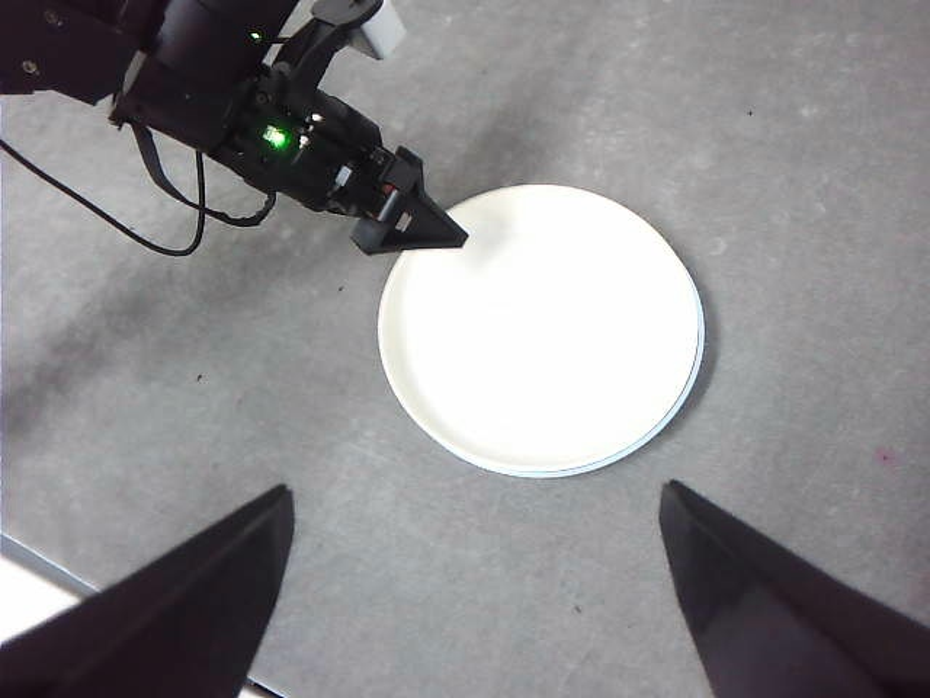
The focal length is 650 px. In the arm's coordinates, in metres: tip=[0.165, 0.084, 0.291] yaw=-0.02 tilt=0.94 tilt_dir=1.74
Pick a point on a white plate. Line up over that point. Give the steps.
White plate: at (544, 342)
Spot straight below the gripper: (600, 664)
Gap right in the picture ≈ -0.019 m
Gap up in the picture ≈ 0.194 m
Picture right, in the arm's axes = (cos(yaw), sin(yaw)) = (cos(-0.02), sin(-0.02)) = (1.000, -0.020)
Picture up, in the arm's axes = (-sin(yaw), cos(yaw)) = (0.020, 1.000)
Move = gap right × picture right + gap up × picture up = -0.019 × (1.000, -0.020) + 0.194 × (0.020, 1.000) = (-0.015, 0.194) m
Target = tip + move = (0.165, 0.084) + (-0.015, 0.194) = (0.150, 0.278) m
Distance to move = √((-0.015)² + 0.194²) = 0.195 m
Already lined up (within 0.02 m)? 0.195 ≥ 0.02, so no
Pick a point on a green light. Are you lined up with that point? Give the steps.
Green light: at (272, 137)
Spot straight below the gripper: (600, 664)
Gap right in the picture ≈ -0.133 m
Gap up in the picture ≈ 0.229 m
Picture right, in the arm's axes = (cos(yaw), sin(yaw)) = (cos(-0.02), sin(-0.02)) = (1.000, -0.020)
Picture up, in the arm's axes = (-sin(yaw), cos(yaw)) = (0.020, 1.000)
Move = gap right × picture right + gap up × picture up = -0.133 × (1.000, -0.020) + 0.229 × (0.020, 1.000) = (-0.128, 0.232) m
Target = tip + move = (0.165, 0.084) + (-0.128, 0.232) = (0.037, 0.316) m
Distance to move = √((-0.128)² + 0.232²) = 0.265 m
Lined up (within 0.02 m)? 0.265 ≥ 0.02, so no
